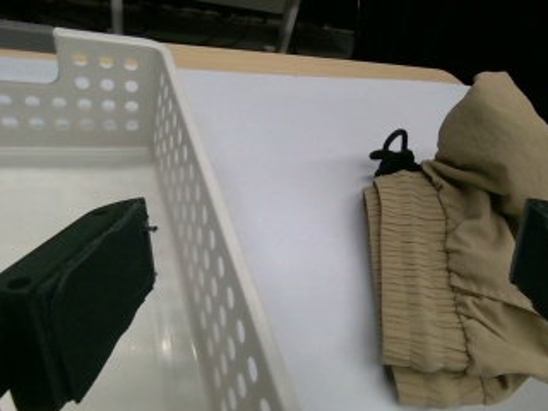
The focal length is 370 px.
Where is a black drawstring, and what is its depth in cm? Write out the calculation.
Pixel: (391, 153)
Endpoints: (374, 159), (410, 149)
Apparent size = √((410 − 374)² + (159 − 149)²) = 37 px
True size ≈ 3.3 cm
Depth = focal length × true size / apparent size = 370 × 3.3 / 37 = 33.0 cm
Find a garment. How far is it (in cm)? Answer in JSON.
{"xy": [466, 257], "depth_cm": 23.4}
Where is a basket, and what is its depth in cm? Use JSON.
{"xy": [192, 172], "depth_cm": 19.1}
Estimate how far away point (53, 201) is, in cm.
23.3
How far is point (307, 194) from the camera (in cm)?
31.0
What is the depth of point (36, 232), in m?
0.216
